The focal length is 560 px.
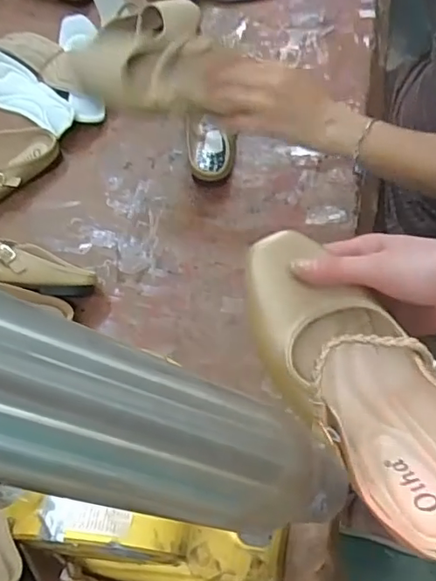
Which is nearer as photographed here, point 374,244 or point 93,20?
point 374,244

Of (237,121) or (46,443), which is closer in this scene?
(46,443)

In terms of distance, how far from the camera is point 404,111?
0.815m

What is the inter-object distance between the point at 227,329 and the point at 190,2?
53.1cm

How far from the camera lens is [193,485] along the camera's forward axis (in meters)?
0.198

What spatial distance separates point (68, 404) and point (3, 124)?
2.351 feet

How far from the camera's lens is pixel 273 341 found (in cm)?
37.2

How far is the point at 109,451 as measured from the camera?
17.8 centimetres

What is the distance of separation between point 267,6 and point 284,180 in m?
0.329

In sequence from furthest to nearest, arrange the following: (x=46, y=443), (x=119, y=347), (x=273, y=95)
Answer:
(x=273, y=95), (x=119, y=347), (x=46, y=443)

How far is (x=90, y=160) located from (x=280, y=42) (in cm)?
34.0

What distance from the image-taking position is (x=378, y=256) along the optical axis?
1.172 feet

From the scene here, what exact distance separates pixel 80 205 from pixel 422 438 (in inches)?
21.06

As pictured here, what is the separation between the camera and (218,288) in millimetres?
660

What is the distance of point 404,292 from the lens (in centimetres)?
35.1

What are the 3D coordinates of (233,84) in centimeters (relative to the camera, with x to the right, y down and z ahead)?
(1.6, -21.1, 58.7)

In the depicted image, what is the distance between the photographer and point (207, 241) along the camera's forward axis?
700 mm

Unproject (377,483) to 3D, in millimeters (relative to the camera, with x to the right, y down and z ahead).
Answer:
(96, 117, 328)

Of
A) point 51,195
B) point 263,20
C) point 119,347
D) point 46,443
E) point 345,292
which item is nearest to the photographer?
point 46,443

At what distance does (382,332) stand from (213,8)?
697 mm

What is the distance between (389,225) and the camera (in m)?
0.783

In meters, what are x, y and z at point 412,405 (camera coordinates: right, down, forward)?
(0.121, 0.072, 0.340)

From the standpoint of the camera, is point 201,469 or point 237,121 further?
point 237,121
